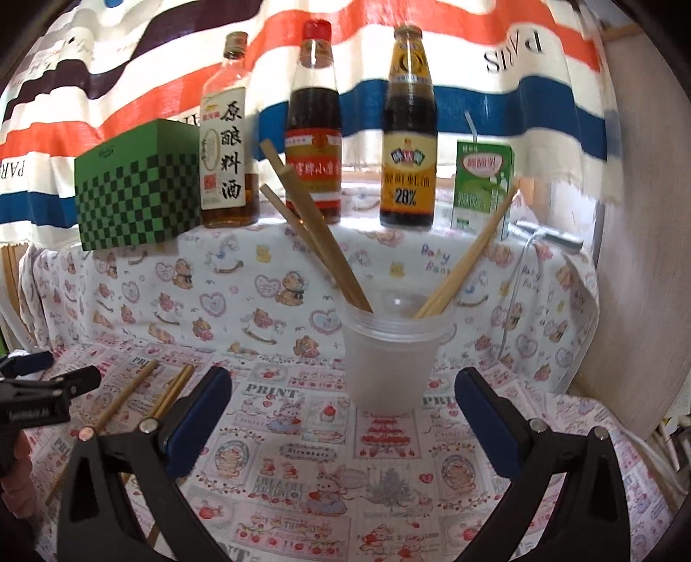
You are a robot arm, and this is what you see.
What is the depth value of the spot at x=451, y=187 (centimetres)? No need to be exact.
It's about 33 cm away.
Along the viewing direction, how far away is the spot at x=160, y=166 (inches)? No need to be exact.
I'd say 8 in.
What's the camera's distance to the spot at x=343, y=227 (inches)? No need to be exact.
I'd estimate 10 in.
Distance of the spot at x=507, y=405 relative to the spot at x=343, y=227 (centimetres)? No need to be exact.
21 cm
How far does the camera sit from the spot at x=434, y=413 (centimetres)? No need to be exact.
Roughly 22 cm from the viewpoint.
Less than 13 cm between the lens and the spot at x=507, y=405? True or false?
True.
